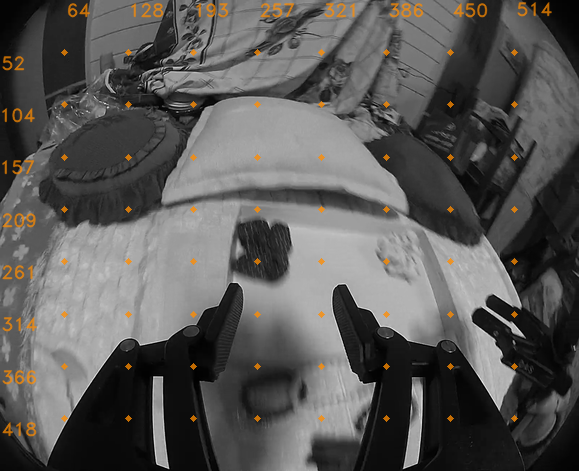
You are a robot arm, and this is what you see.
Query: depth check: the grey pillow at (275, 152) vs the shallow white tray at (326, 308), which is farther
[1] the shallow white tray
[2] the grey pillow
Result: 2
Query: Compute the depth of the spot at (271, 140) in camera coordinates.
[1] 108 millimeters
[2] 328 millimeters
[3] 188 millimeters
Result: 2
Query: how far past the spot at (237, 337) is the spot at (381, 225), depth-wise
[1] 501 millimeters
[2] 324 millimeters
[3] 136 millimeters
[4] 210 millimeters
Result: 3
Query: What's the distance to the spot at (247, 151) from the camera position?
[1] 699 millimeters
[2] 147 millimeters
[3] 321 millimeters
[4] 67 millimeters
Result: 3
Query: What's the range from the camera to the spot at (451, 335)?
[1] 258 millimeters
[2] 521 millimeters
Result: 1
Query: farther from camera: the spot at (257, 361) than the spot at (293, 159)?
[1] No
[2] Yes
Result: 1
